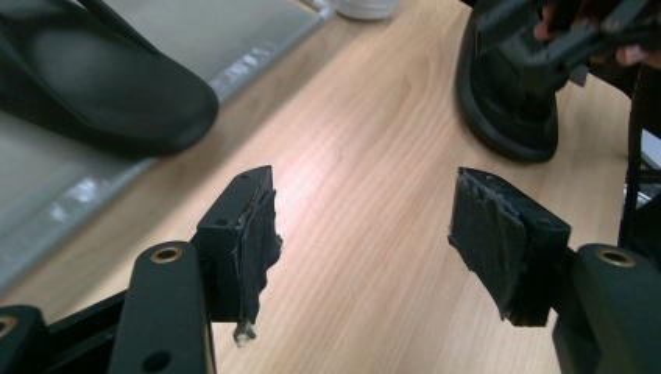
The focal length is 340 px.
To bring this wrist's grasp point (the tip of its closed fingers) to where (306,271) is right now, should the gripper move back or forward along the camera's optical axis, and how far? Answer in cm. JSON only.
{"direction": "forward", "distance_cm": 13.1}

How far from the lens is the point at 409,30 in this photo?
0.409 m

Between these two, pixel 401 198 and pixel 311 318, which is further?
pixel 401 198

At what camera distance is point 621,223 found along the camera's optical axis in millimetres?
329

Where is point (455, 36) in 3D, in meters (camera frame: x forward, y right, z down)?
(0.423, 0.158, -0.189)

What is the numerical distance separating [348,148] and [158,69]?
0.165 m

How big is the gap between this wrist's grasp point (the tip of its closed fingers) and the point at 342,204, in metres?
0.164

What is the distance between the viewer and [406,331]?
236mm

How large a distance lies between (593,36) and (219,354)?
28.3cm

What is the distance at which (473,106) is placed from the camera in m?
0.337

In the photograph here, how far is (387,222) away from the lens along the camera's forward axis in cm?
27.5

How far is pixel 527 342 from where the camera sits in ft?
0.820

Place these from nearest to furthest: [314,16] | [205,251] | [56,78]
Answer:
1. [205,251]
2. [56,78]
3. [314,16]

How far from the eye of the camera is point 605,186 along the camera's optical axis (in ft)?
1.139

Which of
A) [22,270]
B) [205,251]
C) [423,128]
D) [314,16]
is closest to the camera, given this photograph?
[205,251]

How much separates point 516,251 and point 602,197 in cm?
35.4

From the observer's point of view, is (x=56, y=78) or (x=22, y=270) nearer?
(x=22, y=270)

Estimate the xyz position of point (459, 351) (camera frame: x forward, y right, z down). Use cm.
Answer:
(23.6, 9.0, 11.6)

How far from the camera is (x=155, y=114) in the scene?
23.8 centimetres

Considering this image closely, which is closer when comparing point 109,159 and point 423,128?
point 109,159

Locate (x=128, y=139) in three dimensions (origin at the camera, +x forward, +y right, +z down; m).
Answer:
(0.227, -0.136, -0.032)

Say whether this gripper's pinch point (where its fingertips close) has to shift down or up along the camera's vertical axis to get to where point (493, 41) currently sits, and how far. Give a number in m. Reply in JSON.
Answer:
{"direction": "up", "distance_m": 0.099}

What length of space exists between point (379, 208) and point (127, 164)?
0.642 ft

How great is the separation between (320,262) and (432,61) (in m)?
0.275

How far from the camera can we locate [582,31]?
0.184 m

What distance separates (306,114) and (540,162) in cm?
24.1

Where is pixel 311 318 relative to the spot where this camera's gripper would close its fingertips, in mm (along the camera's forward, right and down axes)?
(116, -23, 87)
